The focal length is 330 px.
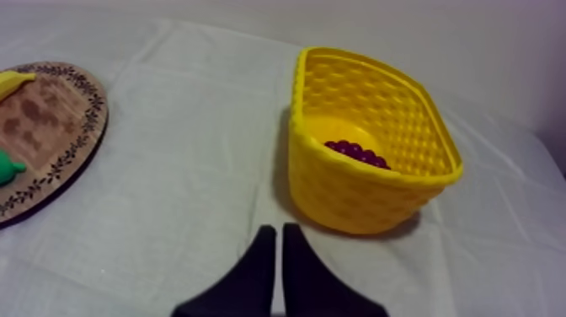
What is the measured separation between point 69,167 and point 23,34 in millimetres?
416

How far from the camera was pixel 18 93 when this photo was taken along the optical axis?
341 mm

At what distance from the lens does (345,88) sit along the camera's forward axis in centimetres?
43.8

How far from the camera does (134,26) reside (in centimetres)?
53.0

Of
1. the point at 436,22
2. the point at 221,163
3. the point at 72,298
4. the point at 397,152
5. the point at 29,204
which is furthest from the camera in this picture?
the point at 436,22

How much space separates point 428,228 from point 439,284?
0.076 m

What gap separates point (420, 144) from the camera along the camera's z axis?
1.239 feet

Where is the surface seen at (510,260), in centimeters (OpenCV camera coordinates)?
(30.2, 13.9, 36.3)

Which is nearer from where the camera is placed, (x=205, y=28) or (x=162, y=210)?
(x=162, y=210)

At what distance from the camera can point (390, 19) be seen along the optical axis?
1.878 ft

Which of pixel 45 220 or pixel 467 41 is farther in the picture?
pixel 467 41

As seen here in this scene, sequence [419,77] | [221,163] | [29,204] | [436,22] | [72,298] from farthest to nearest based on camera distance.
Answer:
1. [419,77]
2. [436,22]
3. [221,163]
4. [29,204]
5. [72,298]

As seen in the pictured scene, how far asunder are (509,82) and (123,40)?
0.804m

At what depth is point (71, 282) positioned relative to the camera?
0.216 m

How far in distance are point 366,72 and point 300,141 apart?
8.15 inches

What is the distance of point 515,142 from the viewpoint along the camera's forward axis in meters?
0.608

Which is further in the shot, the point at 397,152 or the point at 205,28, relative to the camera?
the point at 205,28

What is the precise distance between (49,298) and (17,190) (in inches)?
4.85

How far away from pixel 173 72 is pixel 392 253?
1.268 ft

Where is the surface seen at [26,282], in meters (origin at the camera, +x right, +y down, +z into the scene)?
(-0.228, 0.106, 0.198)

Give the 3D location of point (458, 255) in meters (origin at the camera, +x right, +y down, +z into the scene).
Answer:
(0.201, 0.116, 0.348)

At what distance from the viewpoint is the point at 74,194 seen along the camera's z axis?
10.79 inches

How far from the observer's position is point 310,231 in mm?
324
